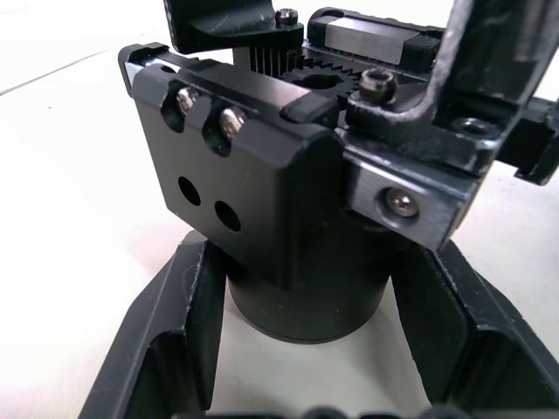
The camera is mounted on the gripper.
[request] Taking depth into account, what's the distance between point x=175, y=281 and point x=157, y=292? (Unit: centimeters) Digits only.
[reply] 0.4
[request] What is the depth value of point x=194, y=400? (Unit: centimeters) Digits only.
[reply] 6.4
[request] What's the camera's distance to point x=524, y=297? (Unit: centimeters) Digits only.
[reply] 10.0
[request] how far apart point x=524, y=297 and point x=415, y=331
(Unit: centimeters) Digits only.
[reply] 5.1
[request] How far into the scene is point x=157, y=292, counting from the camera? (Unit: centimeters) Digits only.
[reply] 6.3
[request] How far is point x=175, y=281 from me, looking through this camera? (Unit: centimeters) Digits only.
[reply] 6.5
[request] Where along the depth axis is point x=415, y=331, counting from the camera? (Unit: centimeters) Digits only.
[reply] 7.3
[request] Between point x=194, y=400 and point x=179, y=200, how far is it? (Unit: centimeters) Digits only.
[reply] 3.8
